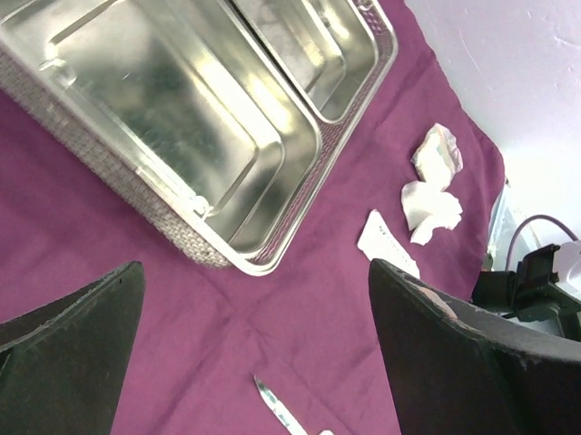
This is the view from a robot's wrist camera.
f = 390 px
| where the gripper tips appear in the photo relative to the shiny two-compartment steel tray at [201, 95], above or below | below |
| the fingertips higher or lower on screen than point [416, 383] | higher |
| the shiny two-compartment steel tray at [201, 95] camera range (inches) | 13.4 |
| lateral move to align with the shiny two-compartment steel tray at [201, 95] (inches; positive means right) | -1.9 |
